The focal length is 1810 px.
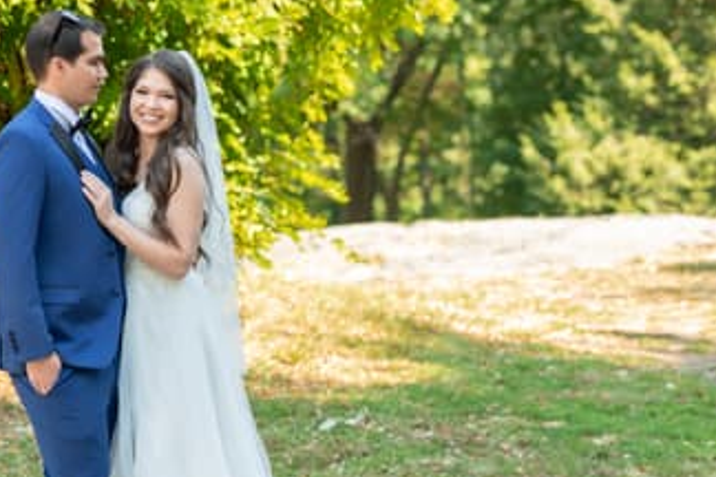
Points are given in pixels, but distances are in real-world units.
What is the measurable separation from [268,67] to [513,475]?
4329mm

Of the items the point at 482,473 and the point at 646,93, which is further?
the point at 646,93

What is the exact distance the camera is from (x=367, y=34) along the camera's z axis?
44.5ft

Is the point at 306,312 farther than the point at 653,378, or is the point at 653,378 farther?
the point at 306,312

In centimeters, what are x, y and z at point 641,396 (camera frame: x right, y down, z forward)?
(185, 103, 1186)

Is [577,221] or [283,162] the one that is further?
[577,221]

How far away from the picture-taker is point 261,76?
1245cm

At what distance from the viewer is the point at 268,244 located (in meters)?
13.2

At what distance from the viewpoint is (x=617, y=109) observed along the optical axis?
31.9 meters

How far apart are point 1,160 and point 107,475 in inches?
40.1

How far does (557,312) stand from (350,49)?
4004 mm

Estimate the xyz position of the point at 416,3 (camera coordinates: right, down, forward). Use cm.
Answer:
(43, -175, 1355)

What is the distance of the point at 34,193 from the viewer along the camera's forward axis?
17.2 ft

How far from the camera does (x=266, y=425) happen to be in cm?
1068

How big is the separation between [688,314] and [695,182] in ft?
47.9

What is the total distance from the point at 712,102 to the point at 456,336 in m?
17.1

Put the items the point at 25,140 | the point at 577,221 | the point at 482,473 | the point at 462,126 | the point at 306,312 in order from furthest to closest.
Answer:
the point at 462,126
the point at 577,221
the point at 306,312
the point at 482,473
the point at 25,140

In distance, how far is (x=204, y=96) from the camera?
225 inches

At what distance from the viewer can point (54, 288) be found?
212 inches

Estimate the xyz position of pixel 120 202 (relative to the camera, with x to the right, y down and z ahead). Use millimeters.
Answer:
(-749, -115, 5673)

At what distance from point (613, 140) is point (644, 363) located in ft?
57.8

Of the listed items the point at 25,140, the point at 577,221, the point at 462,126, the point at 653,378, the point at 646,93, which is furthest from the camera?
the point at 462,126

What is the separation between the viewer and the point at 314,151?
1395 centimetres
